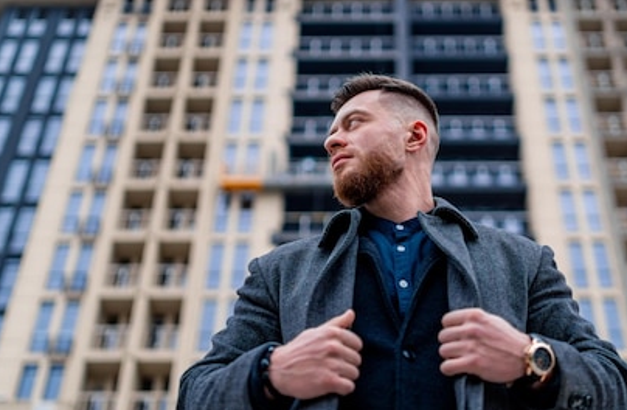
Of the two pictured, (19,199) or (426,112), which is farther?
(19,199)

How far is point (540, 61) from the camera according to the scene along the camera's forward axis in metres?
47.1

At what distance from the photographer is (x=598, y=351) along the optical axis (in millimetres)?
3034

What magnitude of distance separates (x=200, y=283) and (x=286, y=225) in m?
6.08

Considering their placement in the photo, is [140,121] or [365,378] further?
[140,121]

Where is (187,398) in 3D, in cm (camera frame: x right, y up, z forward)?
(-50, -76, 317)

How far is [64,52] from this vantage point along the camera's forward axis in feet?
171

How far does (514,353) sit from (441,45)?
1988 inches

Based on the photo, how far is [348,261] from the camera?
10.8 feet

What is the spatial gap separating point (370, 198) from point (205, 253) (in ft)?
123

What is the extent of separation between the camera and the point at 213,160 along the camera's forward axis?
4414 centimetres

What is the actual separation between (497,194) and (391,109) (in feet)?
130

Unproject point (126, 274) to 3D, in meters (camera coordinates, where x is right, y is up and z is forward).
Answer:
(-9.47, -3.50, 40.99)

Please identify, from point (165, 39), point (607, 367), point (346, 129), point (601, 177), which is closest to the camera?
point (607, 367)

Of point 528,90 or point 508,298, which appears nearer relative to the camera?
point 508,298

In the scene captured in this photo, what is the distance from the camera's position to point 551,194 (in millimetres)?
40494

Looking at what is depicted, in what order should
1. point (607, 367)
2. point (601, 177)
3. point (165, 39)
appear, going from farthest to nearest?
point (165, 39)
point (601, 177)
point (607, 367)

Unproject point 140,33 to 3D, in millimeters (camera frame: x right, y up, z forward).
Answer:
(-11017, 10986, 51145)

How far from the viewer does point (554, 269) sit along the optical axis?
349 cm

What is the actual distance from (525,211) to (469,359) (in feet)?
133

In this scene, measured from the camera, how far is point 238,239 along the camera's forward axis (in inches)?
1622

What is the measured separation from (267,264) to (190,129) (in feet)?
146

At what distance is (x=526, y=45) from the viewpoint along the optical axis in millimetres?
47967
